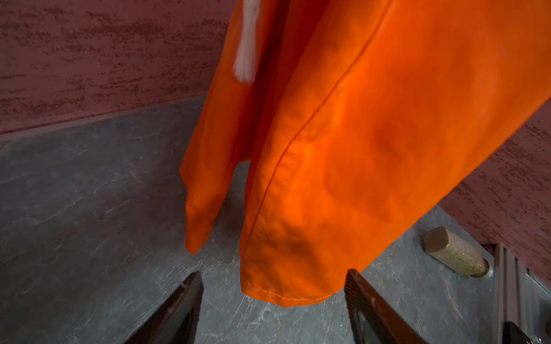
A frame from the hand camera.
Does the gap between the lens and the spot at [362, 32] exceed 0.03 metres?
yes
